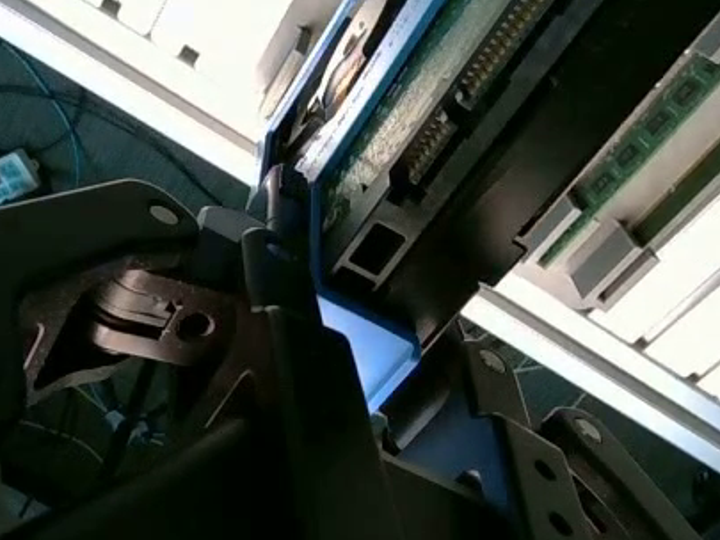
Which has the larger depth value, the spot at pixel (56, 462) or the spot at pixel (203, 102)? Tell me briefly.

The spot at pixel (56, 462), by depth.

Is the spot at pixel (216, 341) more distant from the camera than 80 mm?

yep

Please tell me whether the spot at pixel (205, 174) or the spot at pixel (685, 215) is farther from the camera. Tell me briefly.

The spot at pixel (205, 174), by depth.

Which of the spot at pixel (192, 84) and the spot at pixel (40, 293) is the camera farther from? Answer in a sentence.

My answer is the spot at pixel (192, 84).

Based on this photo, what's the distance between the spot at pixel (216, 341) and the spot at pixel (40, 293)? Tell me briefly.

Straight line: 34 mm.

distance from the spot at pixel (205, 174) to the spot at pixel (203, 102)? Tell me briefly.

925 mm

